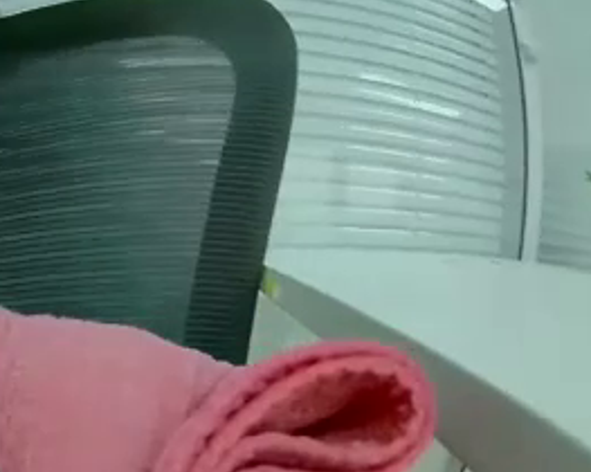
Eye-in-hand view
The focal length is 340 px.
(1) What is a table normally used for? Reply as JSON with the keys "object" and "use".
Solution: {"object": "table", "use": "holding things on a flat surface for work or meals"}
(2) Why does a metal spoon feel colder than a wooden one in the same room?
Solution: Metal conducts heat away from your hand faster than wood does.
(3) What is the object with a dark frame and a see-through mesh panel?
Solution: A mesh-backed office chair
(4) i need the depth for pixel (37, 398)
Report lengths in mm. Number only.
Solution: 46
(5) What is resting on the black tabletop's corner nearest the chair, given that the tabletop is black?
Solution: The tabletop is white, not black
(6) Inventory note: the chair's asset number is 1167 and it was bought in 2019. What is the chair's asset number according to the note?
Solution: 1167
